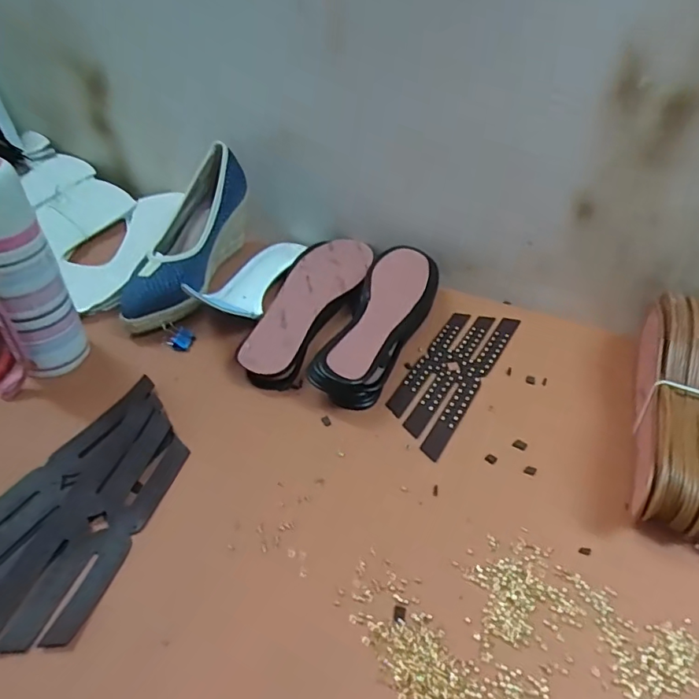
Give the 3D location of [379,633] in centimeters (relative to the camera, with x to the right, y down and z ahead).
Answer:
(2.1, 19.4, 36.2)

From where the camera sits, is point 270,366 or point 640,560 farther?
point 270,366

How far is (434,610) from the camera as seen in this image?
0.376m

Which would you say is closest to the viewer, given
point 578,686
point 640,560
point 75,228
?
point 578,686

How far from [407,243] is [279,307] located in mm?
180

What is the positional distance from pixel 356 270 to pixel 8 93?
510mm

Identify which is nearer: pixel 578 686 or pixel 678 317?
pixel 578 686

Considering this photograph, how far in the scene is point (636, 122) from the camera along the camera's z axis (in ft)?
1.540

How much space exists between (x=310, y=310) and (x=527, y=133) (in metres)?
0.280

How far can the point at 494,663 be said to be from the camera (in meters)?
0.353

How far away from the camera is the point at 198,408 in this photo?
48.4cm

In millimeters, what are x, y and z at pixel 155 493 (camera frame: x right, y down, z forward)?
(-158, 117, 429)

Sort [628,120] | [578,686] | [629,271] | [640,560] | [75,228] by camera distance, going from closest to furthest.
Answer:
[578,686], [640,560], [628,120], [629,271], [75,228]

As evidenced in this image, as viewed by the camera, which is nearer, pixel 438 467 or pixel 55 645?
pixel 55 645

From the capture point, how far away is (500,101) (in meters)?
0.509

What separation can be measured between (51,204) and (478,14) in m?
0.501

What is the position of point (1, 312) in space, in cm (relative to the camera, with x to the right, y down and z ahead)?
(-28.7, -3.0, 43.6)

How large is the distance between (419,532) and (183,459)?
20.7cm

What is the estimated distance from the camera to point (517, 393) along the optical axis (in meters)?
0.523

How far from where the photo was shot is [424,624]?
0.368 metres

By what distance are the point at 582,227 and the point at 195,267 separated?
410 mm

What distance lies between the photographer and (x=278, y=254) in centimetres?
63.0

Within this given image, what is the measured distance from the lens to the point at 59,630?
35.6cm
